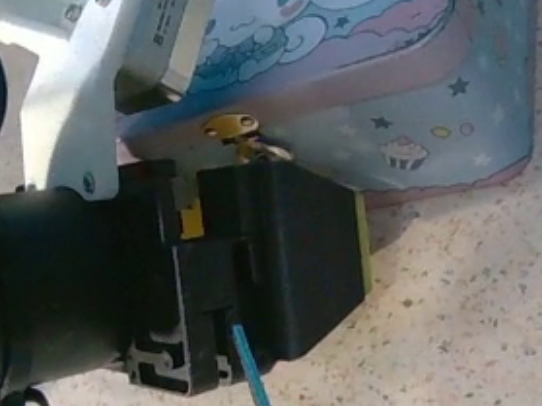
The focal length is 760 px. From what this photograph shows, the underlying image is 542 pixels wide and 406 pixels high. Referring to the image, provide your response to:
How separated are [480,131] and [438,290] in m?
0.06

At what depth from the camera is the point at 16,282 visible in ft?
0.64

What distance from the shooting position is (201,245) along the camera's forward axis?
206mm

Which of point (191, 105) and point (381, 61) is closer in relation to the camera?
point (381, 61)

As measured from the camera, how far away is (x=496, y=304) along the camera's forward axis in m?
0.25

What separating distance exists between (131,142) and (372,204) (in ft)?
0.31

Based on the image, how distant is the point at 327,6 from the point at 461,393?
0.438 ft

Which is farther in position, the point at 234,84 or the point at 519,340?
the point at 234,84

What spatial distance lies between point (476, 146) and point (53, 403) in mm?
231

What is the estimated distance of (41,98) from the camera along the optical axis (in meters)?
0.23

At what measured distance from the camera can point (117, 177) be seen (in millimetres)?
223

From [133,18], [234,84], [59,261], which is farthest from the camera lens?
[234,84]

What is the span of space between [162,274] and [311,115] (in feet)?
0.26

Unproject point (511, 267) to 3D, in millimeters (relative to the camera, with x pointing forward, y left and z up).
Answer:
(251, -81, -22)

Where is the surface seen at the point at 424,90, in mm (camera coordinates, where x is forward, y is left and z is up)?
(235, -47, 34)

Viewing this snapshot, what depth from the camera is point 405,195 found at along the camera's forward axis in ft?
0.95

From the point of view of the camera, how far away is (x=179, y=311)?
0.661 feet

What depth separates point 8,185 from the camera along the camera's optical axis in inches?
19.91

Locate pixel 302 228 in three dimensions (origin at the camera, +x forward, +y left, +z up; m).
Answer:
(0.227, -0.009, -0.008)

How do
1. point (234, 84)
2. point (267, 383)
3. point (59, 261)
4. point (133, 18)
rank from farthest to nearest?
point (267, 383), point (234, 84), point (133, 18), point (59, 261)

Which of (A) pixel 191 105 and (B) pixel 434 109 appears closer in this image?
(B) pixel 434 109

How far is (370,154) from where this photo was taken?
10.59 inches

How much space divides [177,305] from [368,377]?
91 mm
